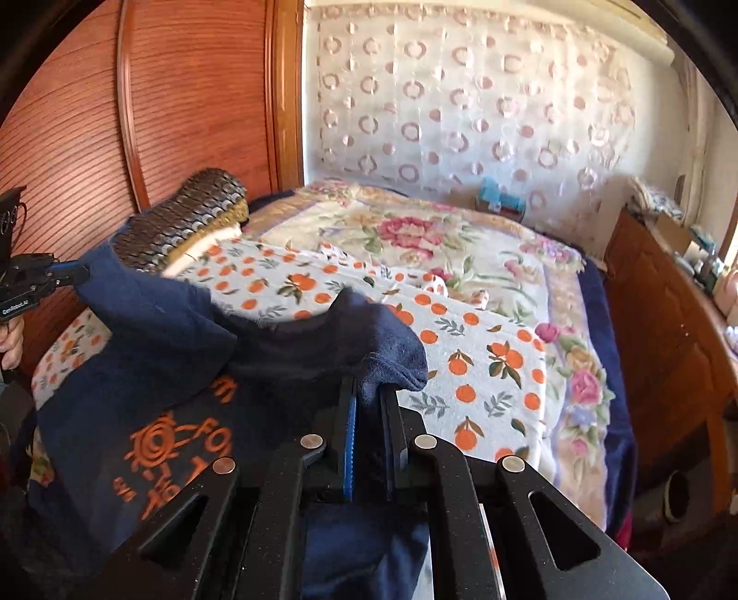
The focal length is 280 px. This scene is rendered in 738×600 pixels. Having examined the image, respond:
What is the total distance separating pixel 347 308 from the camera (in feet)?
0.53

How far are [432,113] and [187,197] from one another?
5.726 feet

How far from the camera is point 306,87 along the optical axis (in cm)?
162.3

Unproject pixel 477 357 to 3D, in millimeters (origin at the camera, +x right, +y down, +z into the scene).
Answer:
(96, 38, 242)

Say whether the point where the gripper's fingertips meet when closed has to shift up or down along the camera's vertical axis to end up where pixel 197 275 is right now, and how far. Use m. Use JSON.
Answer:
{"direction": "up", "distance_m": 0.087}

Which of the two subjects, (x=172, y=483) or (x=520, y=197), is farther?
(x=520, y=197)

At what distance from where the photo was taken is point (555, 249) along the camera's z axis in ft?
3.35

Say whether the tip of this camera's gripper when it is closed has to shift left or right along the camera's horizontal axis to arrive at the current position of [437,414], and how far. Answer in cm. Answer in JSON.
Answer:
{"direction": "right", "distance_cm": 4.9}

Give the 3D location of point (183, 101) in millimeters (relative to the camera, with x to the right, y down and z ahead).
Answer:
(-624, -719, 606)

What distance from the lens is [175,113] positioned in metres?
0.61

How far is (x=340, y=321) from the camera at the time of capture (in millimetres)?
159

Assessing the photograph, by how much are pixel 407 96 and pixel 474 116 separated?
460 mm

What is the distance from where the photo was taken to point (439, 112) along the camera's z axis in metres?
1.48

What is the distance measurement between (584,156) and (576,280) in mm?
1079

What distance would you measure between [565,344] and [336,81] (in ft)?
6.90

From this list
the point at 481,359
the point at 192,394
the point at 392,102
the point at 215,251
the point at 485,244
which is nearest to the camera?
the point at 192,394

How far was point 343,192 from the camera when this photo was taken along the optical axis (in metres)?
1.25

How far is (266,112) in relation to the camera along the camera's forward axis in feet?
3.22

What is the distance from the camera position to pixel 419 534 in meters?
0.11

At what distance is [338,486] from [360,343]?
8.7 cm

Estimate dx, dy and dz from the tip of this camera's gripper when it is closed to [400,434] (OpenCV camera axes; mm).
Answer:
(9, 1, -45)

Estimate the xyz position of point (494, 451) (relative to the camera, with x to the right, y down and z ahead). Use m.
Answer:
(0.089, 0.097, 0.175)

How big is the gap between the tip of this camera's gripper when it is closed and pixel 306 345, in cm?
5.2

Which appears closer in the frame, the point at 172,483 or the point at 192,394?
the point at 172,483

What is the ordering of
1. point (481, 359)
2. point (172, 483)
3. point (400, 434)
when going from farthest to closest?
1. point (481, 359)
2. point (172, 483)
3. point (400, 434)

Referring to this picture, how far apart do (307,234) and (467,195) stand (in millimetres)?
1337

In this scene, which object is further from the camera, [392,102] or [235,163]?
[392,102]
